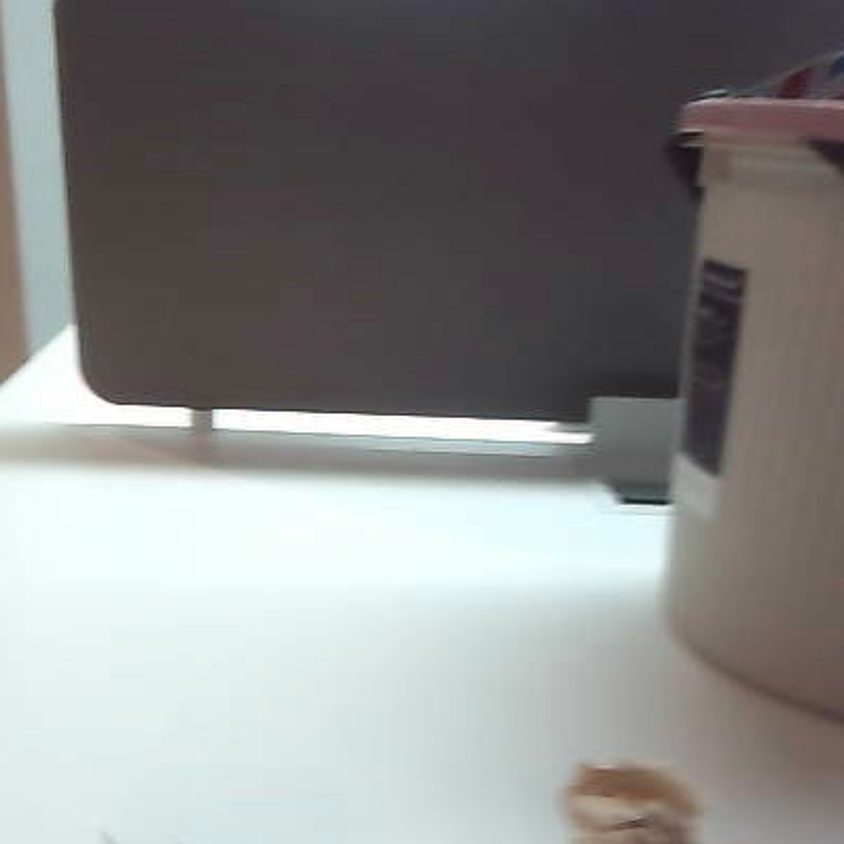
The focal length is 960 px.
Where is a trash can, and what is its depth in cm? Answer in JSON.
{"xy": [821, 425], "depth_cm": 40.5}
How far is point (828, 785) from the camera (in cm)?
40.0
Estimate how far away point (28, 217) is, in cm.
185.5
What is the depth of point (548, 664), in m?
0.484
